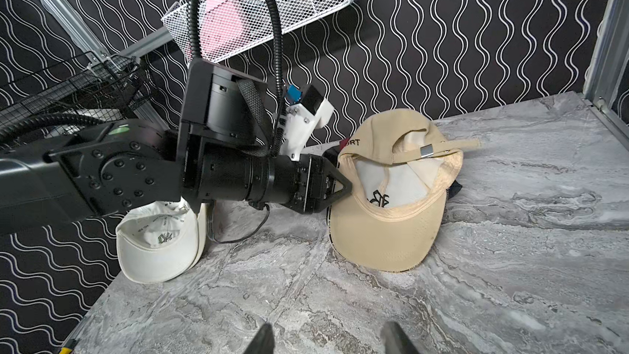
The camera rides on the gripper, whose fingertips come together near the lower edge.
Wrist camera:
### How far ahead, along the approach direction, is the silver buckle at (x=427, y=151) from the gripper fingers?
35.3 cm

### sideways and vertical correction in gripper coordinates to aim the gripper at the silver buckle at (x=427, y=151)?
16.1 cm to the right, then 4.0 cm down

